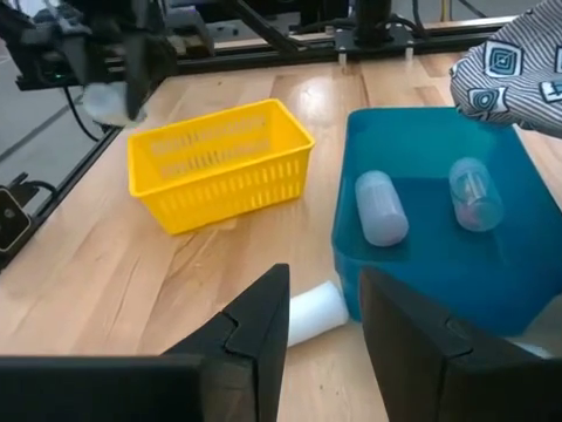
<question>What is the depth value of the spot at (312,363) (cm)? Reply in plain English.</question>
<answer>The spot at (312,363) lies at roughly 22.9 centimetres from the camera.</answer>
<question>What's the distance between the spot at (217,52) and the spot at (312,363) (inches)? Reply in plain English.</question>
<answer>The straight-line distance between the spot at (217,52) and the spot at (312,363) is 24.2 inches.</answer>
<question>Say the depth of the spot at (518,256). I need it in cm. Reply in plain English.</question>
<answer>The estimated depth of the spot at (518,256) from the camera is 25.1 centimetres.</answer>
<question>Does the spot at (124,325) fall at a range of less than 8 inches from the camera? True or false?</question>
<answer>false</answer>
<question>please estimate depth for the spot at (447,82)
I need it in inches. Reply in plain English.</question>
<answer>Seen from the camera, the spot at (447,82) lies at a depth of 20.4 inches.</answer>
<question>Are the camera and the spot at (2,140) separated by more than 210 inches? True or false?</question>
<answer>false</answer>
